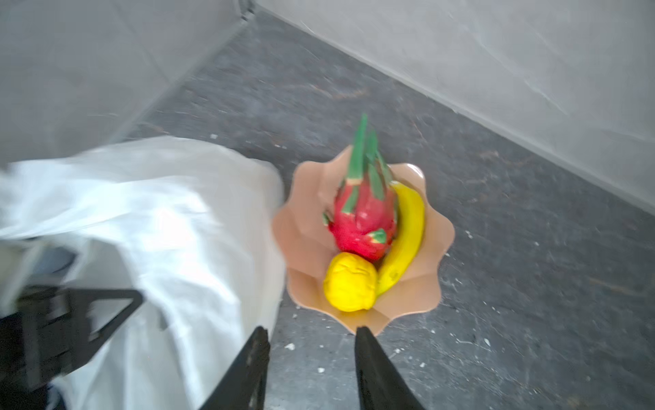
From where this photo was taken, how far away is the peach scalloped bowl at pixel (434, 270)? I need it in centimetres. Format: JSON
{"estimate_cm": 31.6}

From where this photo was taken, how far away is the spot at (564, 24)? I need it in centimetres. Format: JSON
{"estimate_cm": 31.7}

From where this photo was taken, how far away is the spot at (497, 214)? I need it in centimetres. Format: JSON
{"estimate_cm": 39.6}

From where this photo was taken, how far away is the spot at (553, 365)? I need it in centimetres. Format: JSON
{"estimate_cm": 32.4}

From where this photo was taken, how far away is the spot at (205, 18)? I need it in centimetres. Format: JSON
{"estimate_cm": 55.9}

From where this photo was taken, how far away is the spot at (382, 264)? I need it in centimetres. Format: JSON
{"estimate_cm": 33.2}

